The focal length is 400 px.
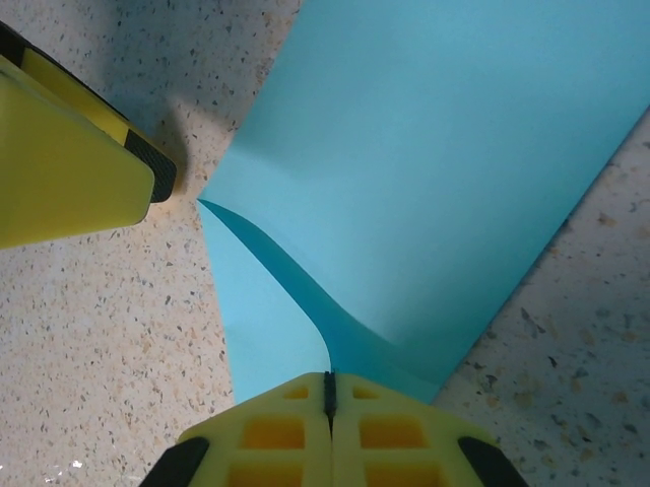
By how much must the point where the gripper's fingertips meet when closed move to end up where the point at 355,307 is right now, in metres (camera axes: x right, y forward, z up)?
(0.007, 0.020, 0.018)

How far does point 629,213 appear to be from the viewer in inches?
3.17

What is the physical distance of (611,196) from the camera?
0.08 metres

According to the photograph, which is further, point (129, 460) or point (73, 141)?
point (129, 460)

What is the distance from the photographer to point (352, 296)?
4.46 inches

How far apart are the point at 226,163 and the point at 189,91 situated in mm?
37

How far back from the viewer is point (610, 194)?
0.08m

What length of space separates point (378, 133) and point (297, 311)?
0.06 meters

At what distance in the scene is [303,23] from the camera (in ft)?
0.41

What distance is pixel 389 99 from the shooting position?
109 millimetres

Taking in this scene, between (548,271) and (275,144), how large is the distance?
3.45 inches

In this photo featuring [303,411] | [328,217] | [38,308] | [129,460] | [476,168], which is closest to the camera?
[303,411]

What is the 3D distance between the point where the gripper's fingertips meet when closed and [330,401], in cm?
1.8

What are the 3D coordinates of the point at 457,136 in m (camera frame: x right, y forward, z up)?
(0.033, 0.099, 0.028)

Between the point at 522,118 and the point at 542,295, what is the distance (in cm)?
4.1

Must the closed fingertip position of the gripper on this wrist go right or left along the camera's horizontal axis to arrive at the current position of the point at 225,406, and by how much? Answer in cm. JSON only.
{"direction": "left", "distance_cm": 3.7}

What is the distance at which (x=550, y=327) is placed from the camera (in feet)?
0.29

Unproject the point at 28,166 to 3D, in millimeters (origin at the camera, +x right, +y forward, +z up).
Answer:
(-59, 77, 16)

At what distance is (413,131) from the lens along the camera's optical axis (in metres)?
0.10

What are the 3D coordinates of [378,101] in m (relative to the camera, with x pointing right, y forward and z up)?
(0.014, 0.111, 0.041)

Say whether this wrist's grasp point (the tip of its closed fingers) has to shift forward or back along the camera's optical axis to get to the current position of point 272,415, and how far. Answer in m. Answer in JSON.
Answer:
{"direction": "back", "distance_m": 0.022}

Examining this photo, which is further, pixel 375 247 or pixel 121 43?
pixel 121 43

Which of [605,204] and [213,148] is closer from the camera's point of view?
[605,204]

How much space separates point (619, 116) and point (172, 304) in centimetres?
15.1

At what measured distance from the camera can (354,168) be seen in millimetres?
114

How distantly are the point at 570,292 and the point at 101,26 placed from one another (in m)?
0.22

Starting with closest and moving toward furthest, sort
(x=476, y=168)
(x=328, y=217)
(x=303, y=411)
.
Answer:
(x=303, y=411) → (x=476, y=168) → (x=328, y=217)
